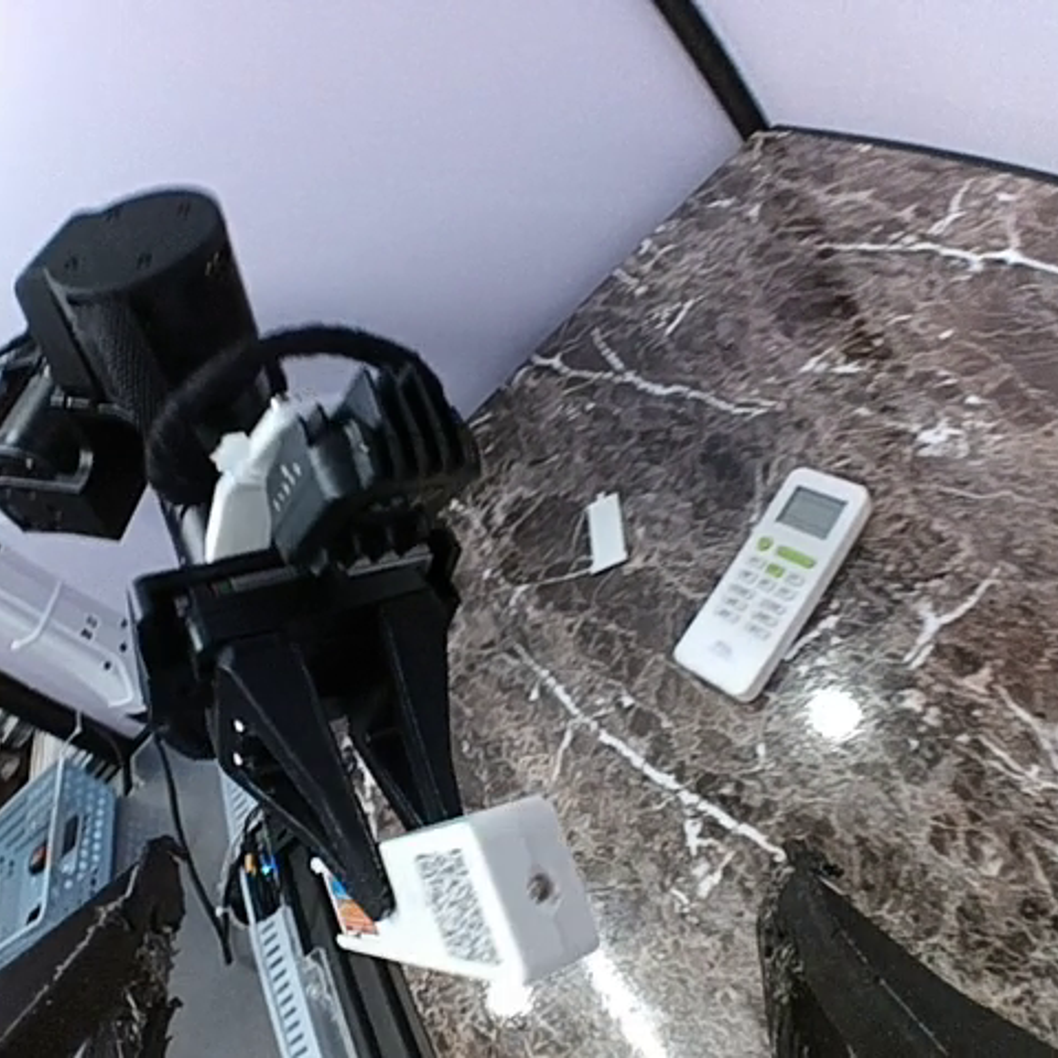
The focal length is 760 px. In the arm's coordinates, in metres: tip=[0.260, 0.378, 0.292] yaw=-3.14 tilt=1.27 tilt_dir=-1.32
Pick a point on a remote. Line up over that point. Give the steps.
Remote: pixel (743, 629)
Going straight down, the gripper lands at: (865, 989)
Gap right in the picture ≈ -0.019 m
Gap up in the picture ≈ 0.198 m
Picture right, in the arm's axes = (cos(yaw), sin(yaw)) = (cos(-3.14), sin(-3.14)) = (-1.000, -0.002)
Picture up, in the arm's axes = (-sin(yaw), cos(yaw)) = (0.002, -1.000)
Move = gap right × picture right + gap up × picture up = -0.019 × (-1.000, -0.002) + 0.198 × (0.002, -1.000) = (0.019, -0.198) m
Target = tip + move = (0.260, 0.378) + (0.019, -0.198) = (0.279, 0.180) m
Length of the move = √(0.019² + (-0.198)²) = 0.199 m
Lined up already (within 0.02 m)? 0.199 ≥ 0.02, so no
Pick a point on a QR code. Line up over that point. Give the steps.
QR code: pixel (446, 876)
Going straight down, the gripper lands at: (865, 989)
Gap right in the picture ≈ -0.035 m
Gap up in the picture ≈ 0.021 m
Picture right, in the arm's axes = (cos(yaw), sin(yaw)) = (cos(-3.14), sin(-3.14)) = (-1.000, -0.002)
Picture up, in the arm's axes = (-sin(yaw), cos(yaw)) = (0.002, -1.000)
Move = gap right × picture right + gap up × picture up = -0.035 × (-1.000, -0.002) + 0.021 × (0.002, -1.000) = (0.035, -0.021) m
Target = tip + move = (0.260, 0.378) + (0.035, -0.021) = (0.295, 0.357) m
Length of the move = √(0.035² + (-0.021)²) = 0.041 m
Lined up already (within 0.02 m)? 0.041 ≥ 0.02, so no
